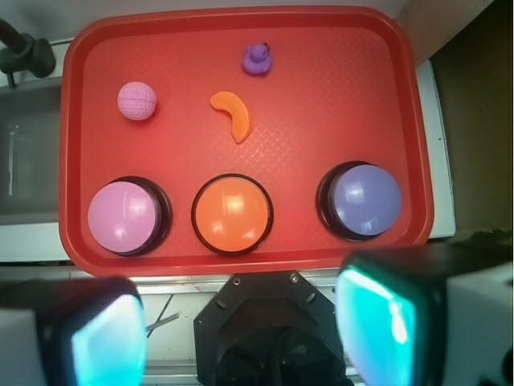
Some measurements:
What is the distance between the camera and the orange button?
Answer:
Around 25.5 centimetres.
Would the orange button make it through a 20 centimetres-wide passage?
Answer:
Yes
